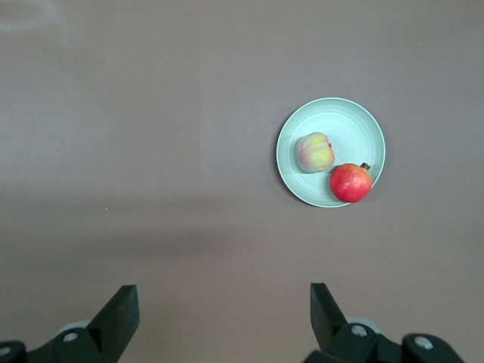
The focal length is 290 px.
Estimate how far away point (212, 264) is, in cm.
64.0
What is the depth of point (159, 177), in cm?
62.4
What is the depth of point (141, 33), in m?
0.60
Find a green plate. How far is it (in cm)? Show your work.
Position in the image: (353, 131)
Opposite edges: (285, 183), (375, 119)
Span in pixels = sqrt((375 - 285)^2 + (183 - 119)^2) = 110 px
Real span ≈ 22.7 cm
Distance from the camera = focal length * real span / span in pixels = 290 * 22.7 / 110 = 59.8 cm
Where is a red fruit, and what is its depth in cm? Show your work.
Position in the image: (350, 181)
Opposite edges: (329, 183), (372, 182)
Span in pixels = sqrt((372 - 329)^2 + (183 - 182)^2) = 43 px
Real span ≈ 8.1 cm
Distance from the camera = focal length * real span / span in pixels = 290 * 8.1 / 43 = 54.6 cm
